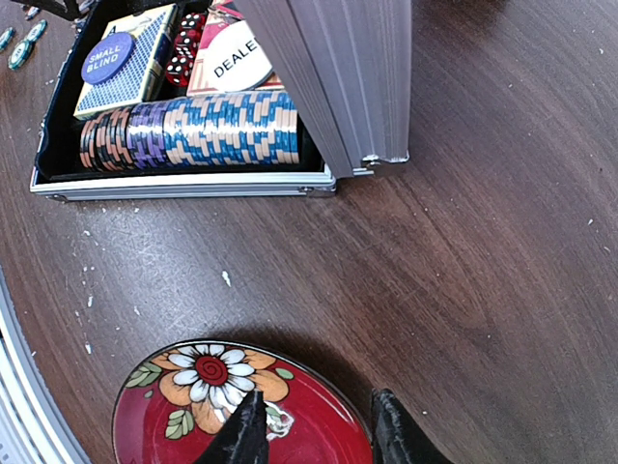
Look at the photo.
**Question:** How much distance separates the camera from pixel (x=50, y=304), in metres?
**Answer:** 0.183 metres

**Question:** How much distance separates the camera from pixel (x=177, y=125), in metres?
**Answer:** 0.147 metres

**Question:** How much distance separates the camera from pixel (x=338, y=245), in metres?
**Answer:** 0.175 metres

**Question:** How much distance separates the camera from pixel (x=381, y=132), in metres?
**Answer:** 0.102 metres

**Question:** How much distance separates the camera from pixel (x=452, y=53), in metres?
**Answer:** 0.189 metres

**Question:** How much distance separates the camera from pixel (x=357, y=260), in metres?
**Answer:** 0.173 metres

